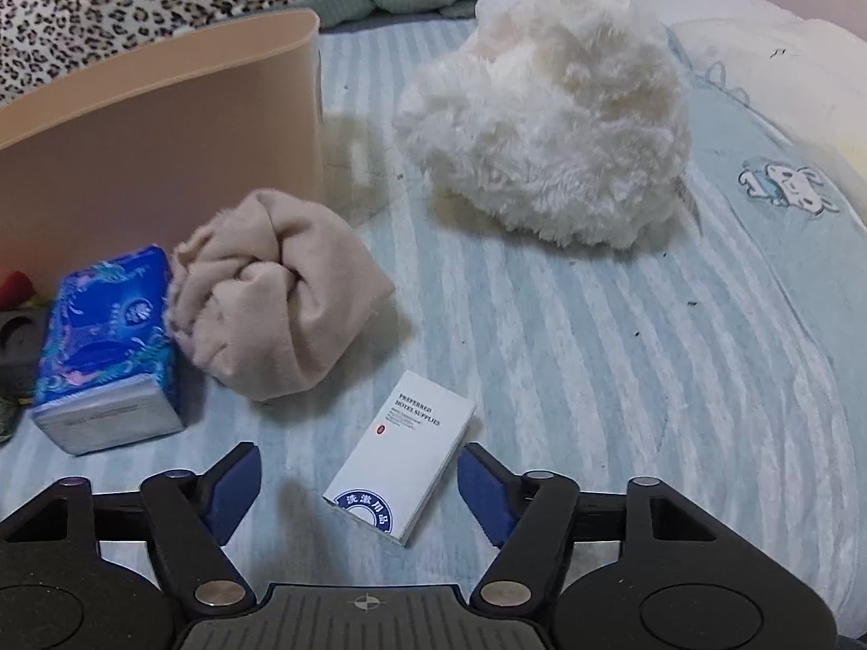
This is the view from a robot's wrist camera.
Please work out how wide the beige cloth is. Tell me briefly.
Approximately 80 millimeters.
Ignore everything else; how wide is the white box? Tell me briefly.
My estimate is 32 millimeters.
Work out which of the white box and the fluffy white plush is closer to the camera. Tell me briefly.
The white box, by the look of it.
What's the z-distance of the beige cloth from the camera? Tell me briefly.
The camera is 168 millimeters from the beige cloth.
